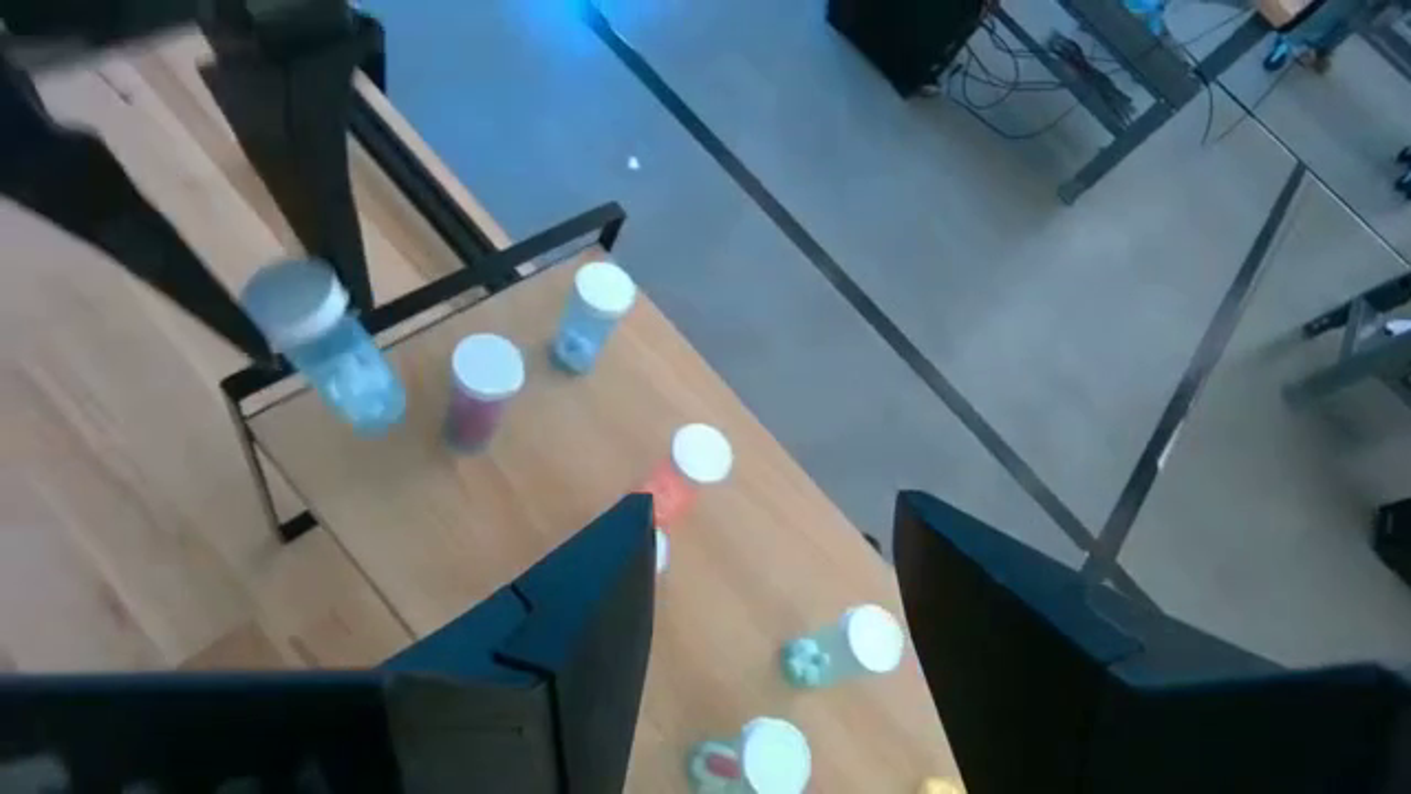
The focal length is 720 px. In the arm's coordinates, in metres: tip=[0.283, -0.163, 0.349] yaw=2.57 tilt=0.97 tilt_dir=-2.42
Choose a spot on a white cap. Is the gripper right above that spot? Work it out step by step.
White cap: pixel (488, 362)
Spot straight below the gripper: (541, 712)
Offset right in the picture: about -0.047 m
Offset up in the picture: about 0.115 m
Picture right, in the arm's axes = (cos(yaw), sin(yaw)) = (cos(2.57), sin(2.57)) = (-0.841, 0.541)
Picture up, in the arm's axes = (-sin(yaw), cos(yaw)) = (-0.541, -0.841)
Move = offset right * picture right + offset up * picture up = -0.047 * (-0.841, 0.541) + 0.115 * (-0.541, -0.841) = (-0.023, -0.122) m
Goal = tip + move = (0.283, -0.163) + (-0.023, -0.122) = (0.260, -0.285) m
Distance to move = sqrt((-0.023)^2 + (-0.122)^2) = 0.124 m
Lined up (within 0.02 m)? 0.124 >= 0.02, so no
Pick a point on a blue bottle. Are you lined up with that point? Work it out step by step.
Blue bottle: pixel (605, 290)
Spot straight below the gripper: (541, 712)
Offset right in the picture: about -0.005 m, after correcting for the viewing angle (in raw pixels, the point is right of the landing spot)
Offset up in the picture: about 0.167 m
Picture right, in the arm's axes = (cos(yaw), sin(yaw)) = (cos(2.57), sin(2.57)) = (-0.841, 0.541)
Picture up, in the arm's axes = (-sin(yaw), cos(yaw)) = (-0.541, -0.841)
Move = offset right * picture right + offset up * picture up = -0.005 * (-0.841, 0.541) + 0.167 * (-0.541, -0.841) = (-0.086, -0.143) m
Goal = tip + move = (0.283, -0.163) + (-0.086, -0.143) = (0.197, -0.306) m
Distance to move = sqrt((-0.086)^2 + (-0.143)^2) = 0.167 m
Lined up (within 0.02 m)? 0.167 >= 0.02, so no
